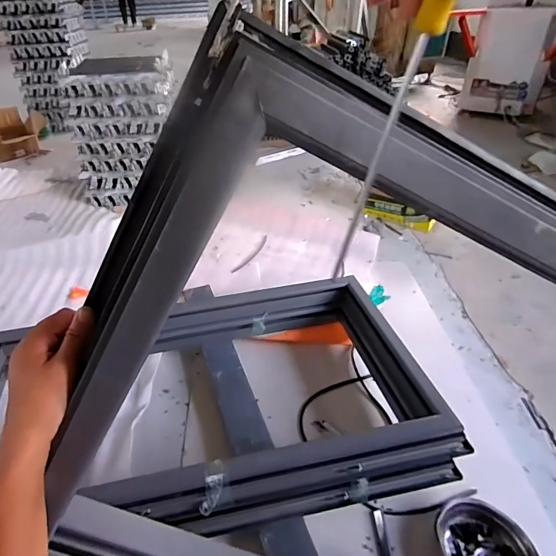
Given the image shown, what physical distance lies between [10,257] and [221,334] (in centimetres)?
107.6

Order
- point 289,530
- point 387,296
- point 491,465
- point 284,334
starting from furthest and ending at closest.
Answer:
point 387,296, point 284,334, point 491,465, point 289,530

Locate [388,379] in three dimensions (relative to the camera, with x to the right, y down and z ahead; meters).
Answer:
(0.281, 0.260, 1.161)

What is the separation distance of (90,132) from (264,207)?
949 mm

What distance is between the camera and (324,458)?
92.0 cm

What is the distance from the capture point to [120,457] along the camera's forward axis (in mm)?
988

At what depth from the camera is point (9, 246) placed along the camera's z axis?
5.921 feet

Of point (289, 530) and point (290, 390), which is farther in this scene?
point (290, 390)

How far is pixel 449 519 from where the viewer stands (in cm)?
99.5

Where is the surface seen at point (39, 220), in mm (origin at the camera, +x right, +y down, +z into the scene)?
(-1271, -306, 1934)

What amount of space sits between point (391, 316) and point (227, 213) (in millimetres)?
876

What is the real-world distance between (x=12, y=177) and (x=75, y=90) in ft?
3.249

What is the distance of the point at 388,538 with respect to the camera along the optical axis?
97.3cm

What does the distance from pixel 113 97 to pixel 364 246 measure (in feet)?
4.555

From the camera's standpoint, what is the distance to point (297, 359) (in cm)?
132.2

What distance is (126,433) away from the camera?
1.046m

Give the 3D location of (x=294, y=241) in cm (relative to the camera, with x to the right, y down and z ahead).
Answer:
(6.7, -19.1, 200.0)

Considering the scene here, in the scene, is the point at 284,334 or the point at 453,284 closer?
the point at 284,334

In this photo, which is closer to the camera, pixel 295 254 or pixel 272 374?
pixel 272 374

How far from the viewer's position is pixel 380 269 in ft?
5.730

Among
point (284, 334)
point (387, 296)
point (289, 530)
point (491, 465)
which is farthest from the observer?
point (387, 296)

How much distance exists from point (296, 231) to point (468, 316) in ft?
2.668

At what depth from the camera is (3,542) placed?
29.5 centimetres
